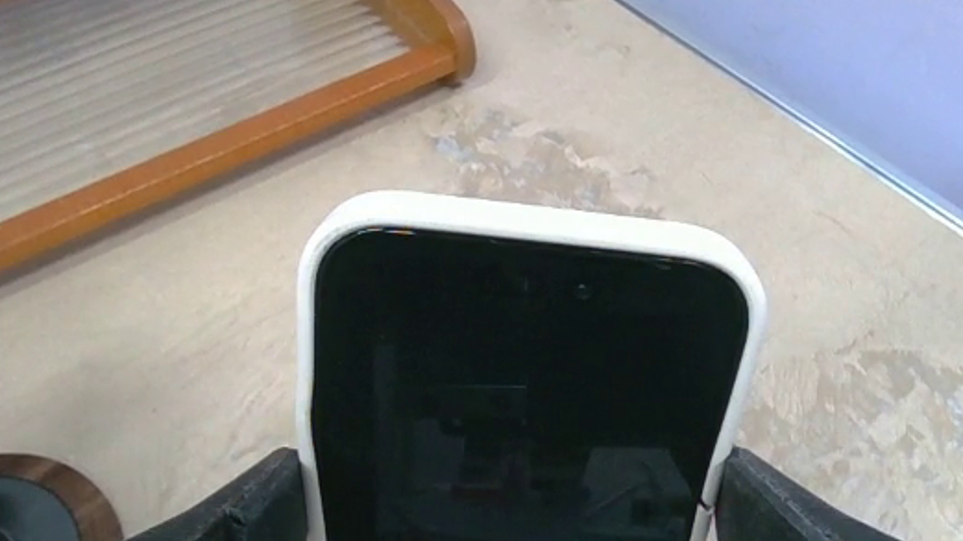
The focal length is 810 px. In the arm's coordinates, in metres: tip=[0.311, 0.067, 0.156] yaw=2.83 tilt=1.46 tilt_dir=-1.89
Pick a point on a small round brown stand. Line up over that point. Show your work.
Small round brown stand: pixel (43, 506)
Going straight down, the gripper lands at: (514, 467)
Error right in the picture ≈ -0.160 m
Error up in the picture ≈ 0.046 m (measured parallel to the ground, though from here the point appears below the landing spot)
Picture right, in the arm's axes = (cos(yaw), sin(yaw)) = (cos(2.83), sin(2.83)) = (-0.952, 0.307)
Picture up, in the arm's axes = (-sin(yaw), cos(yaw)) = (-0.307, -0.952)
Move = error right · picture right + error up · picture up = -0.160 · (-0.952, 0.307) + 0.046 · (-0.307, -0.952) = (0.138, -0.093) m
Target = tip + move = (0.311, 0.067) + (0.138, -0.093) = (0.449, -0.026) m
Distance to move = √(0.138² + (-0.093)²) = 0.166 m
Lined up to begin with (within 0.02 m)? 0.166 ≥ 0.02, so no
